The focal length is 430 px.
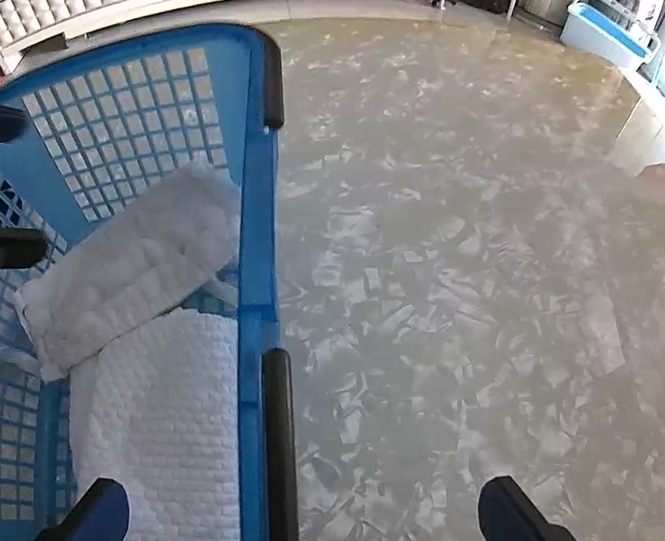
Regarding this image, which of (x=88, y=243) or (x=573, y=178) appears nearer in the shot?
(x=88, y=243)

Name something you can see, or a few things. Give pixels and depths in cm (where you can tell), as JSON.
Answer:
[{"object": "blue plastic lattice basket", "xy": [260, 179], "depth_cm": 12.5}, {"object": "white knitted cloth", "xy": [163, 428], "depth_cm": 16.9}, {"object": "light blue bin", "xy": [607, 29]}]

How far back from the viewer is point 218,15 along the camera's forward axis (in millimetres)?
1306

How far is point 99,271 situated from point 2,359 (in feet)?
0.257

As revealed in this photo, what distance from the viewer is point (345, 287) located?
0.843 ft

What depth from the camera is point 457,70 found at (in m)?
0.397

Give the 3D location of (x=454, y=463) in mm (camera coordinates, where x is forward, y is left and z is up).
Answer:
(204, -68, -101)

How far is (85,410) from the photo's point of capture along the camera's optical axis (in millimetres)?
166

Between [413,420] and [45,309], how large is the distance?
8.78 inches

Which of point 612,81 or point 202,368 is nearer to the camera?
point 202,368

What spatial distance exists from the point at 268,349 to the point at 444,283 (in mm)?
185

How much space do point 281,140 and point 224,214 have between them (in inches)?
4.49

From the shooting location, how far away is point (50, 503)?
0.565 ft

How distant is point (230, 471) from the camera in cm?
16.7

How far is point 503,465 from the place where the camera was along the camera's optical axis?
20.3 cm

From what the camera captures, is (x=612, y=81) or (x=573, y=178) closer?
(x=573, y=178)

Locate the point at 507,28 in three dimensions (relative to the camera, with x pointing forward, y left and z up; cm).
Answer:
(137.1, -68.4, 99.0)

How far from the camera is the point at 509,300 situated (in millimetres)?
258
